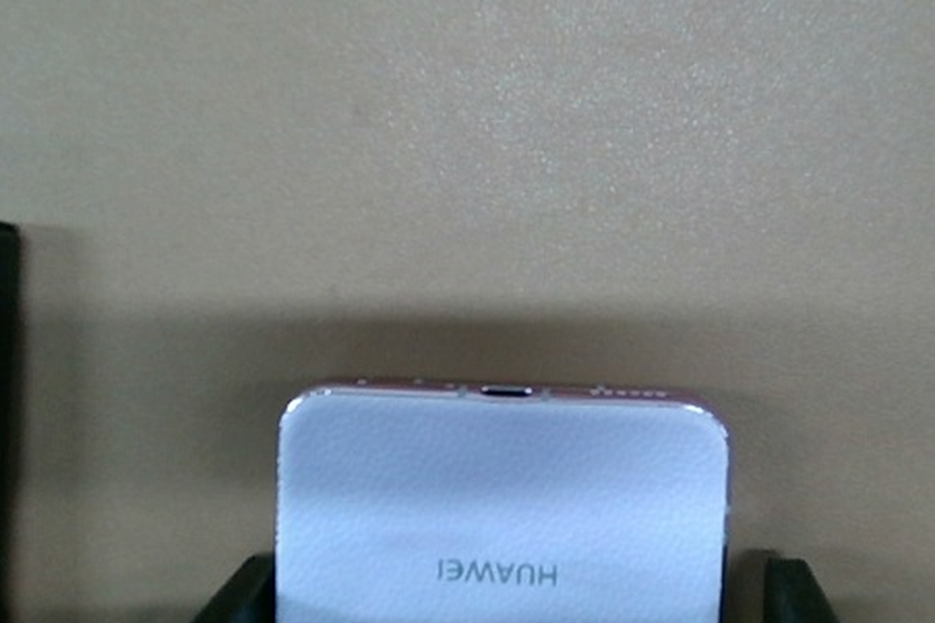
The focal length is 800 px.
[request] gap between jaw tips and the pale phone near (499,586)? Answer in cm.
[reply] 3.6 centimetres
